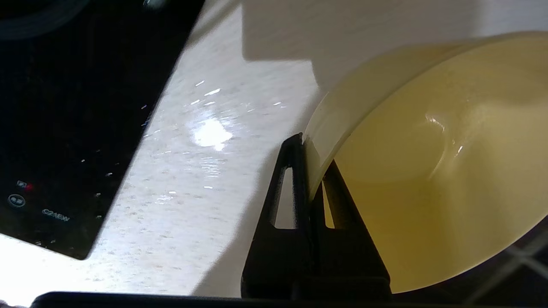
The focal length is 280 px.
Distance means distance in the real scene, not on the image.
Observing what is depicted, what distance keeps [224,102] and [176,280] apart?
195 millimetres

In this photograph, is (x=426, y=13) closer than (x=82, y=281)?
Yes

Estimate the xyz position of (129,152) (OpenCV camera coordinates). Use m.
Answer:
(-0.120, -0.005, 0.226)

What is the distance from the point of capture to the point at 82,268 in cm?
26.8

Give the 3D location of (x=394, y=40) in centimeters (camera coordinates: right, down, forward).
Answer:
(8.9, -8.9, 20.8)

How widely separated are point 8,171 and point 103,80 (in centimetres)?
11.3

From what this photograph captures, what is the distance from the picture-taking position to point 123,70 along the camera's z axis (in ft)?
0.653

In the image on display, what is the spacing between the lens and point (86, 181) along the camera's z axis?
23.2 centimetres

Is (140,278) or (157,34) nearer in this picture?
(157,34)

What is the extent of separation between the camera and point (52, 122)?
0.209 m

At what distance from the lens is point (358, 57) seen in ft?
0.692

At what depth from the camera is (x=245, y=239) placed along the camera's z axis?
0.276 metres

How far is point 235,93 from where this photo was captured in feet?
0.705

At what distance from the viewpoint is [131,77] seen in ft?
0.661

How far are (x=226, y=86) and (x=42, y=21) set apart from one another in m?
0.125

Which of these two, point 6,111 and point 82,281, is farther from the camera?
point 82,281

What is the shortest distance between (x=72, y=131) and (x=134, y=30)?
9.4 centimetres

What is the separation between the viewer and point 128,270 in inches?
10.86

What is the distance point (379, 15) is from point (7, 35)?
253 millimetres

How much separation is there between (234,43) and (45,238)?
0.243 m

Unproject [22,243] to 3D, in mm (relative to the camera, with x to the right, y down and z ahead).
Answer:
(-229, 77, 249)
